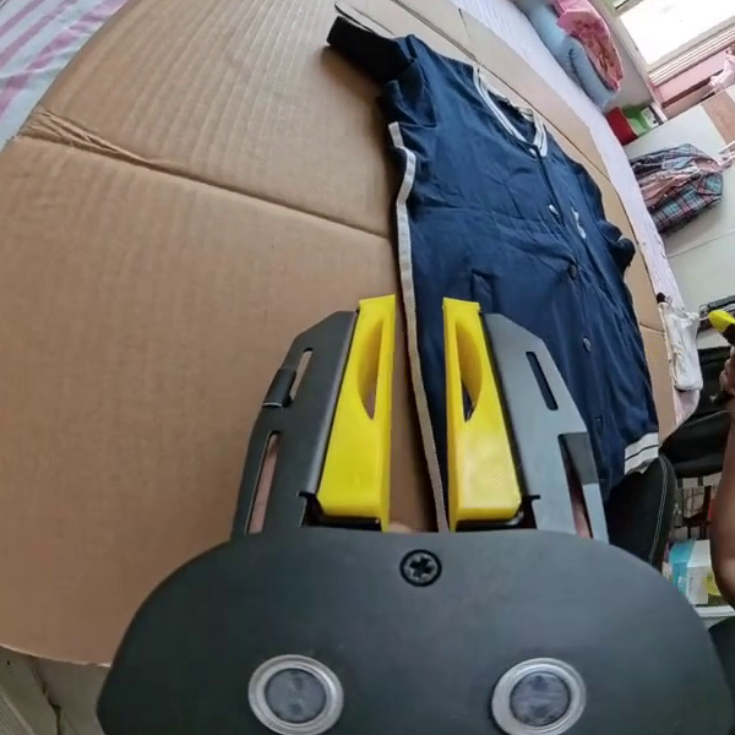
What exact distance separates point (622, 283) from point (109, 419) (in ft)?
2.437

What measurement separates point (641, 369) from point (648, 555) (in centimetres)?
38.6

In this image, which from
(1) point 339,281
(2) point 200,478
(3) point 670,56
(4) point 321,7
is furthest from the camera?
(3) point 670,56

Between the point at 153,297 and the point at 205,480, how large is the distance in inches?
3.60

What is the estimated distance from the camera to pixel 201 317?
16.6 centimetres

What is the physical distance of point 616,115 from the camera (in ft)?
5.410

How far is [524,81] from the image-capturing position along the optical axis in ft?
1.849

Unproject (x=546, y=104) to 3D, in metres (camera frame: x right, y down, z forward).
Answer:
(0.438, -0.638, 0.608)

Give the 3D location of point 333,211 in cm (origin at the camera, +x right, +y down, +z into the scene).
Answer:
(-2.5, -10.6, 22.0)

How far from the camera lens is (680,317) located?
835 millimetres

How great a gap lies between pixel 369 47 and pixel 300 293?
268 mm

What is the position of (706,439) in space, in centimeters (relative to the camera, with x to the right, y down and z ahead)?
(163.9, 46.0, 118.0)

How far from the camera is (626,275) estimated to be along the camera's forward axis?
0.594 metres

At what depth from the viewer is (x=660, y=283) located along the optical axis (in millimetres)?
918

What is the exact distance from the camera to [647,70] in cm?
140.5

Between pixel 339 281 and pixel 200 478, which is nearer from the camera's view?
pixel 200 478

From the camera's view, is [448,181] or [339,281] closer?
[339,281]

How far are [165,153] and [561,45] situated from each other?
182.1 centimetres

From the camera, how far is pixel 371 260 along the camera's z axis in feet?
0.761

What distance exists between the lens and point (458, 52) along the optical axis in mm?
412

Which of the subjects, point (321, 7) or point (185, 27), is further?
point (321, 7)

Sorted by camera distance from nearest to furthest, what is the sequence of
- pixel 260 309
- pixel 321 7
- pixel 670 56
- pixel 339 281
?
pixel 260 309 < pixel 339 281 < pixel 321 7 < pixel 670 56

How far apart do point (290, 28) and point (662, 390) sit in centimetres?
94.0
